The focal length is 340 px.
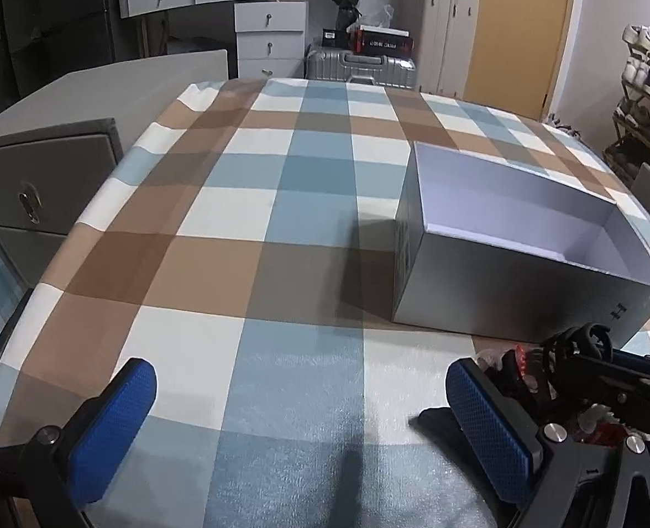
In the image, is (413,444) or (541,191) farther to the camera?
(541,191)

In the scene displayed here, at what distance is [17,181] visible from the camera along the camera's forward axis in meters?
0.328

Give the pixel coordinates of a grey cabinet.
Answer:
(40, 174)

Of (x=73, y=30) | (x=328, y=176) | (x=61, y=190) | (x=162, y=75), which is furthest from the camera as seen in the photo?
(x=73, y=30)

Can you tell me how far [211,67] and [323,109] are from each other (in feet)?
0.749

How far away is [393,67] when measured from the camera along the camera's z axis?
1.244 meters

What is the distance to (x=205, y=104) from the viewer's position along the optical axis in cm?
40.8

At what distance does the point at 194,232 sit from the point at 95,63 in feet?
6.222

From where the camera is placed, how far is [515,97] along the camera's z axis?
6.280 feet

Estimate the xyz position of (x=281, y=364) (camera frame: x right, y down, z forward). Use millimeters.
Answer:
(-21, 49, 160)

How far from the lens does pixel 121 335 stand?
15.9 centimetres

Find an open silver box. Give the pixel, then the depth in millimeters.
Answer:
(515, 286), 150 millimeters

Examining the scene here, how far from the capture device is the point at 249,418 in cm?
13.8

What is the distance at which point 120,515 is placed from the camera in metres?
0.094

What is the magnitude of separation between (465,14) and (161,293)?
1.736 metres

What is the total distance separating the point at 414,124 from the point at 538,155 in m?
0.189

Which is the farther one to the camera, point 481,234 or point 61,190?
point 61,190

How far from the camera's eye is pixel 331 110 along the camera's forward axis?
40.6cm

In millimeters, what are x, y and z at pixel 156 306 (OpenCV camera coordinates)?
(-96, 24, 176)

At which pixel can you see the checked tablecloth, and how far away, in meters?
(278, 230), 0.230 meters
